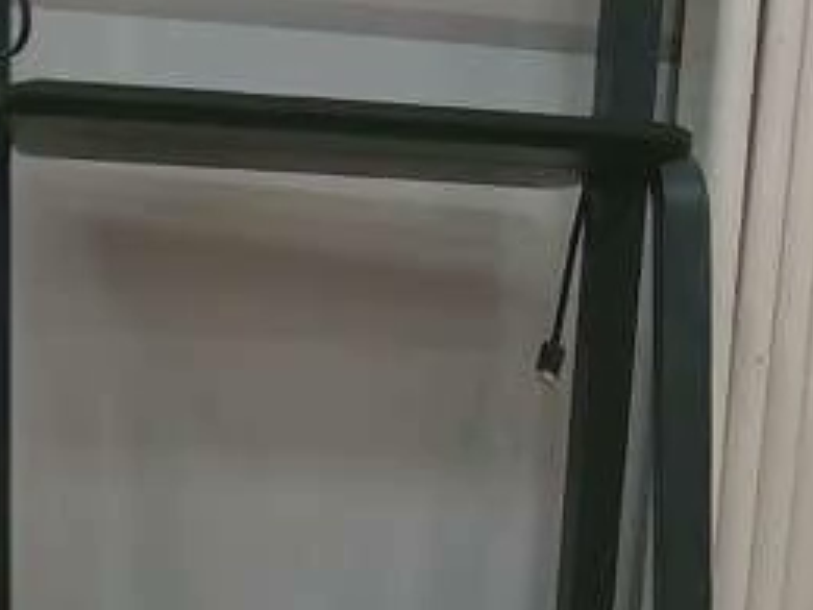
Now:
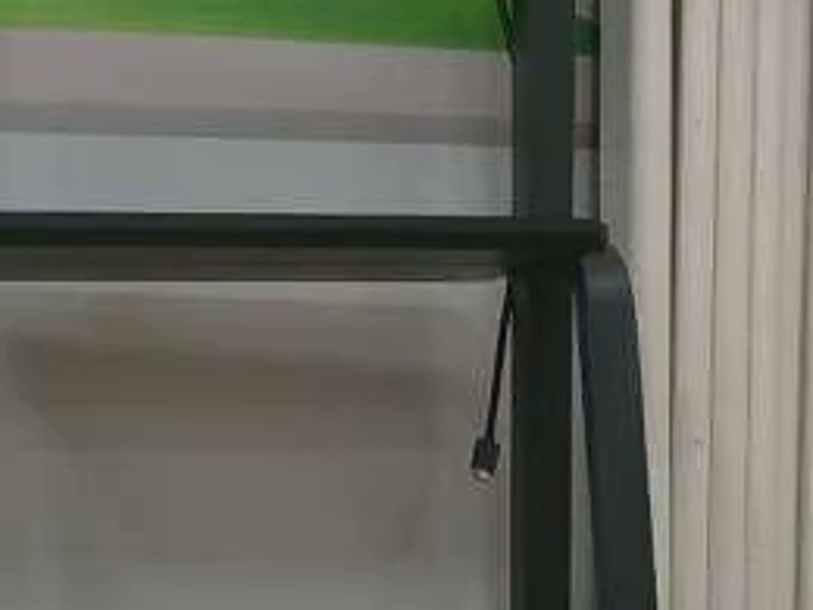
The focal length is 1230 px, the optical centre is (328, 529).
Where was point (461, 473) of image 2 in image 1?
[524, 376]
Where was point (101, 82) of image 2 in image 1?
out of view
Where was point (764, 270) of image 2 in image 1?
out of view
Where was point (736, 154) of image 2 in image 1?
out of view
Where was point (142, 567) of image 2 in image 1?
[207, 451]
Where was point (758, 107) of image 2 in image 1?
out of view
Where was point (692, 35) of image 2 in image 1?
out of view
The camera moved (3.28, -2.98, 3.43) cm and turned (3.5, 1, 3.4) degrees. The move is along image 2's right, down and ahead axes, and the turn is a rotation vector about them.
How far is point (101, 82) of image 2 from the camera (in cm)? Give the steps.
In image 1: out of view, so can't triangulate
Depth by eye ~ 104.5 cm
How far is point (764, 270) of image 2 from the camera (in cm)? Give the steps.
In image 1: out of view, so can't triangulate
Depth by eye ~ 105.2 cm
